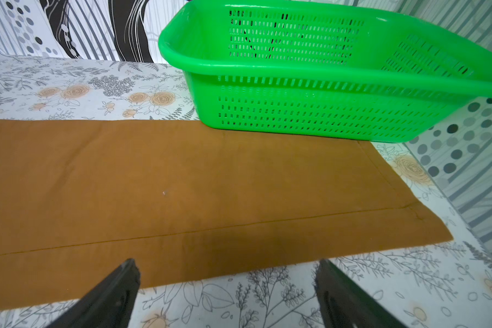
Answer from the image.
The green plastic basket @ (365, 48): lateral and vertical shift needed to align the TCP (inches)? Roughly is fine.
right 10, then up 5
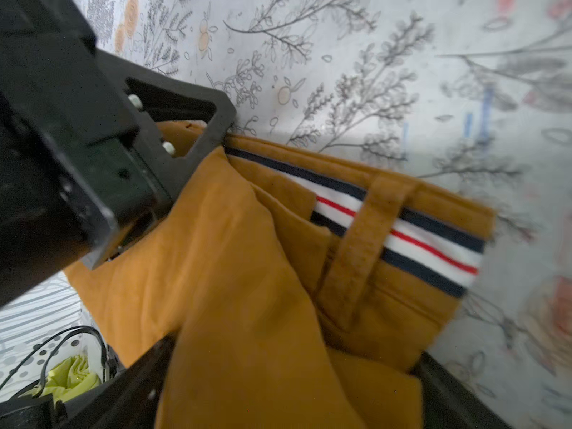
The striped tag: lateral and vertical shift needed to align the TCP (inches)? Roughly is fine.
right 2, then up 2
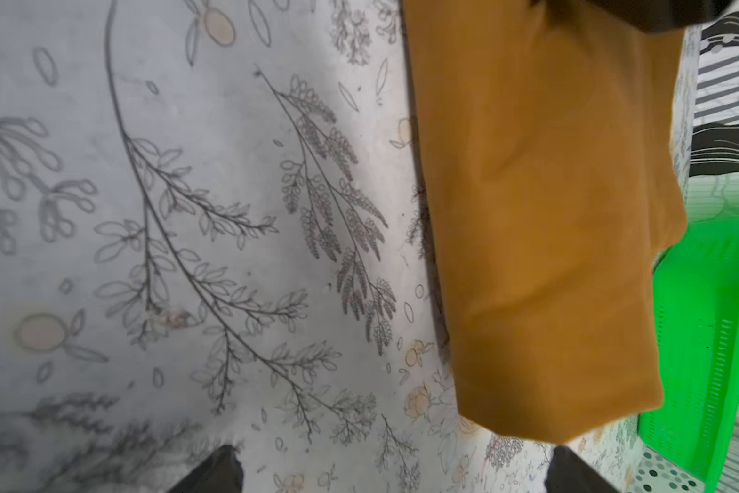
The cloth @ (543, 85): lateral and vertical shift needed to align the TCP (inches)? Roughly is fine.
right 2, then up 4
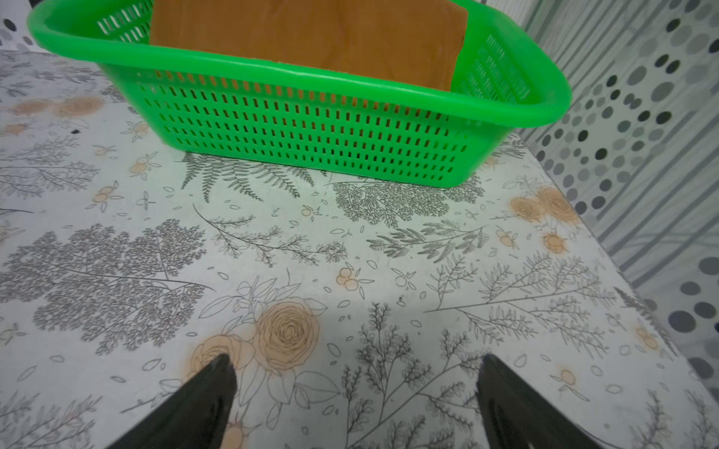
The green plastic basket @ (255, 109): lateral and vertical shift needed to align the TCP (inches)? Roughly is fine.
left 3, then up 3
